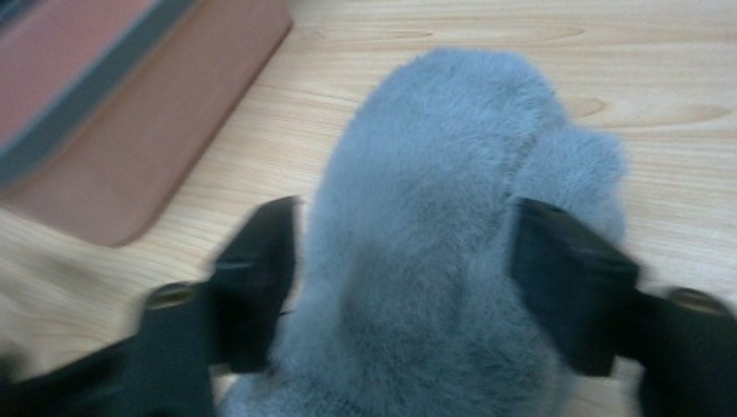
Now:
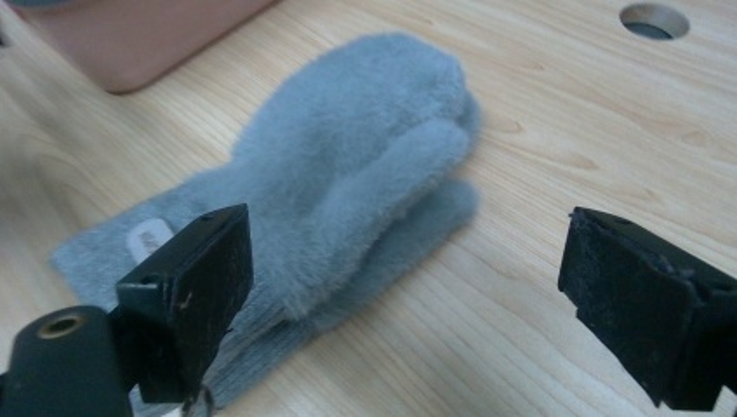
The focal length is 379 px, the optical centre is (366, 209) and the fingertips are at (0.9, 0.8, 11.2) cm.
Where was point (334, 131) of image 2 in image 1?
[441, 199]
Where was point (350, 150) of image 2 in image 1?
[469, 216]
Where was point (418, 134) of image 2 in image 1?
[547, 160]
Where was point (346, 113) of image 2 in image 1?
[442, 170]
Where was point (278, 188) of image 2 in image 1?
[414, 312]
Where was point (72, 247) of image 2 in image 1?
out of view
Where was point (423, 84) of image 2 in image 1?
[503, 96]
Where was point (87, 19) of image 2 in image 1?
[65, 178]
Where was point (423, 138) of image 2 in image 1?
[562, 162]
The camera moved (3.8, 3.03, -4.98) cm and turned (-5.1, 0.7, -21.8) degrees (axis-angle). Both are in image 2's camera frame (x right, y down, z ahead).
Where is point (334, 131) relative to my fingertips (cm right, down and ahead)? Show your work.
Match in image 1: (441, 199)
Lens distortion: small
Without the rotation = (441, 199) rotated by (5.1, -0.7, 21.8) degrees = (441, 194)
Parallax in x = 441 - 334 = 107 px
Pixels from centre = 441 - 366 = 75 px
Depth = (focal length × move right - pixels from centre × move ahead) / parallax = (379 × 3.8 - 75 × (-4.98)) / 107 = (1440.2 - (-373.5)) / 107 = 1813.7 / 107 = 17.0 cm
Right of the camera = (x - centre x) × depth / focal length = (334 - 366) × 17.0 / 379 = -1.4 cm
Down from the camera = (y - centre y) × depth / focal length = (131 - 209) × 17.0 / 379 = -3.5 cm
Offset = (right, down, depth) - fingertips = (-1.4, -3.5, 17.0) - (0.9, 0.8, 11.2) = (-2.3, -4.3, 5.8) cm
If I closed now, would that point be between the fingertips? no
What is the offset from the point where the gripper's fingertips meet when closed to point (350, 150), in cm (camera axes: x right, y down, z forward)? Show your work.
Match in image 1: (469, 216)
Lens distortion: small
Without the rotation = (469, 216) rotated by (5.1, -0.7, 21.8) degrees = (460, 220)
Parallax in x = 460 - 350 = 110 px
Pixels from centre = 460 - 366 = 94 px
Depth = (focal length × move right - pixels from centre × move ahead) / parallax = (379 × 3.8 - 94 × (-4.98)) / 110 = (1440.2 - (-468.12)) / 110 = 1908.32 / 110 = 17.3 cm
Right of the camera = (x - centre x) × depth / focal length = (350 - 366) × 17.3 / 379 = -0.7 cm
Down from the camera = (y - centre y) × depth / focal length = (150 - 209) × 17.3 / 379 = -2.7 cm
Offset = (right, down, depth) - fingertips = (-0.7, -2.7, 17.3) - (0.9, 0.8, 11.2) = (-1.6, -3.5, 6.1) cm
If I closed now, would that point be between the fingertips? no
